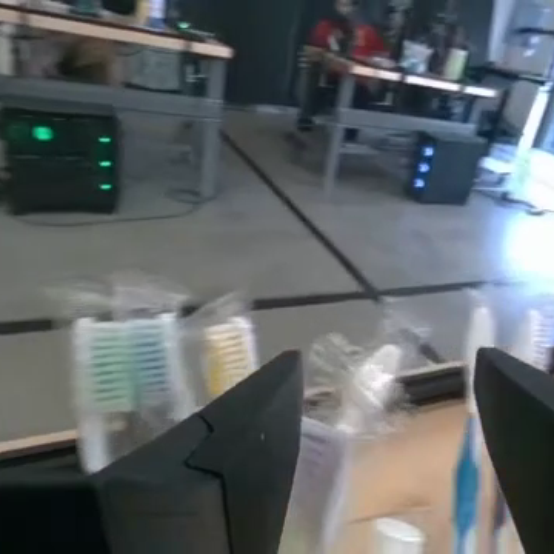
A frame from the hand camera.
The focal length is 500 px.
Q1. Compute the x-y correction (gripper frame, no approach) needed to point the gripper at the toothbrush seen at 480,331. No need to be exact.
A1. right: 2 in; down: 2 in

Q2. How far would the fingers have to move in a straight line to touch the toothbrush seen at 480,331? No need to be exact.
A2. 6 in

